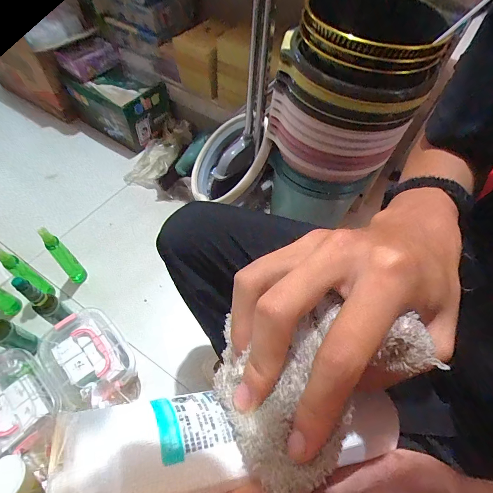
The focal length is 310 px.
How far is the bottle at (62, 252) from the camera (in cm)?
75.9
